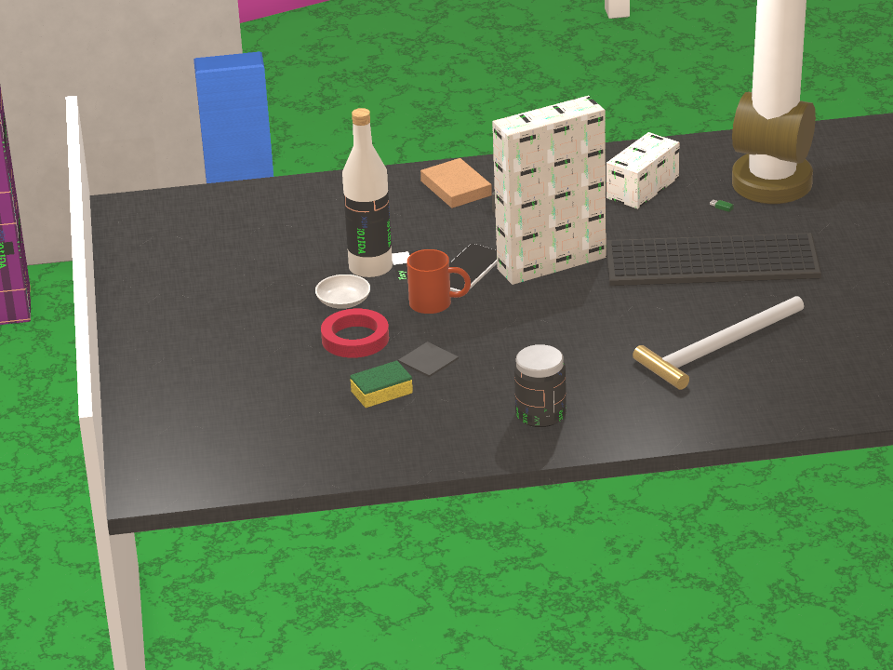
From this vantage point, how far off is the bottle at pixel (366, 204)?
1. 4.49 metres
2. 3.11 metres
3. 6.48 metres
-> 1.
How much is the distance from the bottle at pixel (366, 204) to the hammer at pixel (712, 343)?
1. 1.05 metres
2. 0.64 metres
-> 2.
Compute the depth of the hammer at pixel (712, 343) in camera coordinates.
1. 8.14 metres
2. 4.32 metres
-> 2.
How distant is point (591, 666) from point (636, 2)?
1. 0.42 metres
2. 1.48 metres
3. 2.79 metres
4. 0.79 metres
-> 3.
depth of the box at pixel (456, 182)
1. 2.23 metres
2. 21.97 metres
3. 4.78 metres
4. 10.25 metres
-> 3.
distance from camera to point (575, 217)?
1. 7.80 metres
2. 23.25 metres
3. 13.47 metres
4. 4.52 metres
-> 4.
